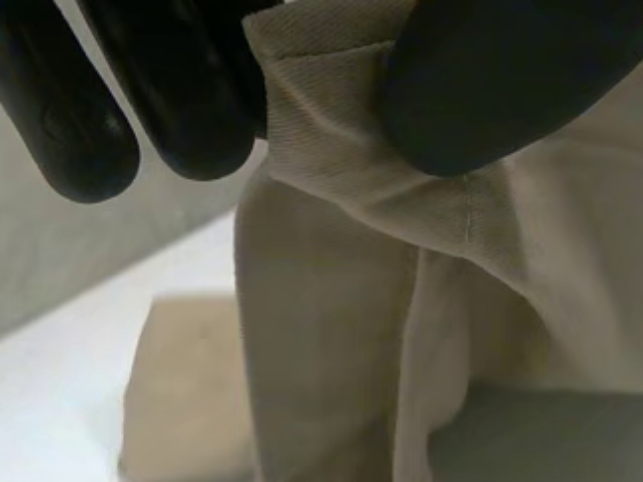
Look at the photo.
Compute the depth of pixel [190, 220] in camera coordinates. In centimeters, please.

about 86.9 cm

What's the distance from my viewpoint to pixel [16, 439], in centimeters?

about 61.4 cm

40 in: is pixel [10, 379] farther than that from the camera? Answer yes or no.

no

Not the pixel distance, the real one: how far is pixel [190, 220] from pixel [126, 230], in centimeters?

about 7.2 cm

